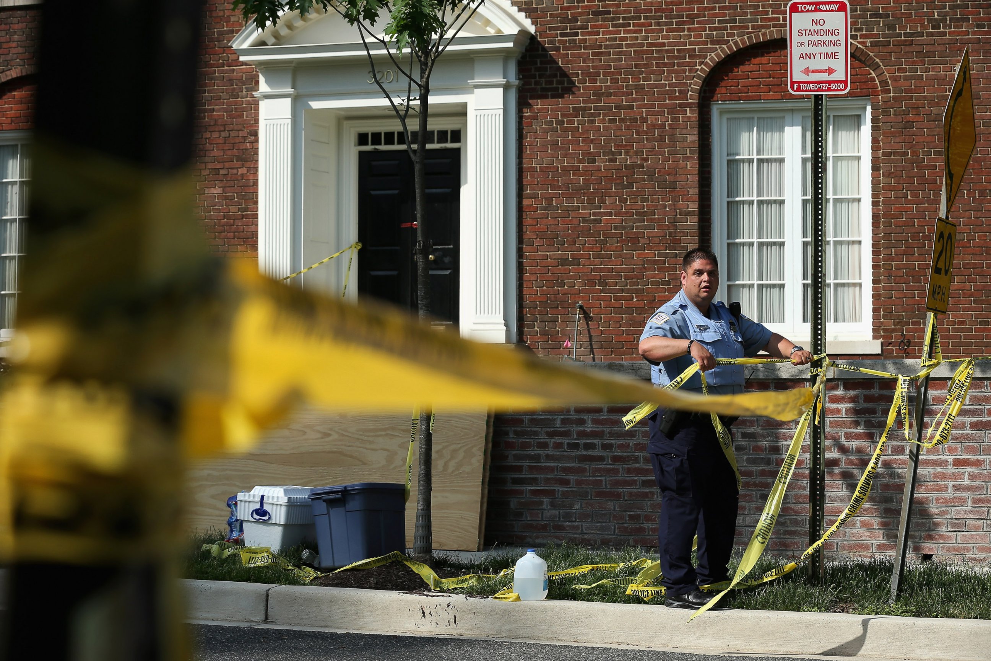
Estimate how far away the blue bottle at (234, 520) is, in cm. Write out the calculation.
Edge pixels: (235, 494), (234, 541)
True span ≈ 38.2 cm
Span in pixels = √((235 - 234)² + (541 - 494)²) = 47 px
Focal length ≈ 1870 px
Distance from the camera = focal length × true span / span in pixels = 1870 × 38.2 / 47 = 1519.9 cm
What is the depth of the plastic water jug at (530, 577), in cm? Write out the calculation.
Edge pixels: (530, 548), (530, 600)
True span ≈ 32.2 cm
Span in pixels = 600 - 548 = 52 px
Distance from the camera = focal length × true span / span in pixels = 1870 × 32.2 / 52 = 1158.0 cm
